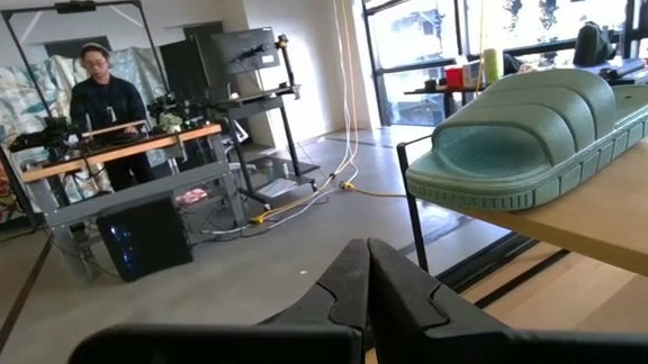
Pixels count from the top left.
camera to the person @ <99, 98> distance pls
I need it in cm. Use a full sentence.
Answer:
From where the picture was taken, the person @ <99, 98> is about 258 cm away.
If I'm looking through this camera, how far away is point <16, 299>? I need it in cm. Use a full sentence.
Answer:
From where the picture was taken, point <16, 299> is about 255 cm away.
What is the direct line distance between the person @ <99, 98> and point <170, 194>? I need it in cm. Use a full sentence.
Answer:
The distance separating the person @ <99, 98> and point <170, 194> is roughly 86 cm.
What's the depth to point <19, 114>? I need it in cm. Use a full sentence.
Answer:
Point <19, 114> is at a depth of 294 cm.
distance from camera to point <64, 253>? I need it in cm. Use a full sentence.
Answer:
By my estimate, point <64, 253> is 257 cm from the camera.
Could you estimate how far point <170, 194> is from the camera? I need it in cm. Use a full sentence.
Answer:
The z-distance from the camera to point <170, 194> is 247 cm.
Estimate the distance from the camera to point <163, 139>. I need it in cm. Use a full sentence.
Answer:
The depth at point <163, 139> is 246 cm.
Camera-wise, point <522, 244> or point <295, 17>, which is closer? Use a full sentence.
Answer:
Between point <295, 17> and point <522, 244>, the nearer to the camera turns out to be point <522, 244>.
